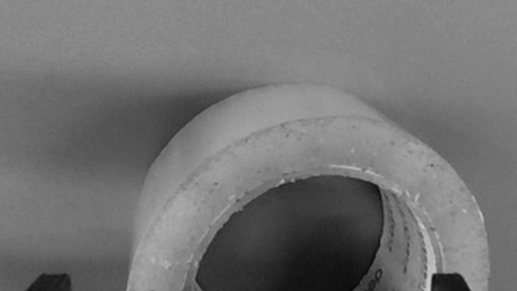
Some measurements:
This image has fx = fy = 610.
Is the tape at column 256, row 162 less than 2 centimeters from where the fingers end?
No.
